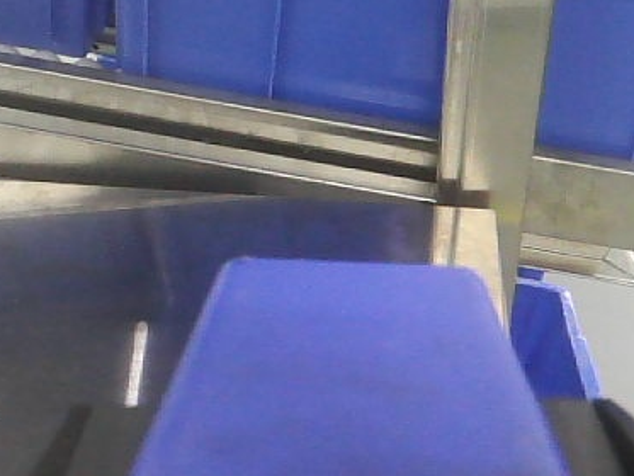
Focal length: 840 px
From the viewpoint of this photo, the shelf at <225, 131> is 66.4 centimeters away.
Along the camera's viewing axis, the spot at <211, 46> is 66.4 centimeters out.
Depth-wise, of the spot at <527, 181> and the spot at <289, 294>, the nearer is the spot at <289, 294>.
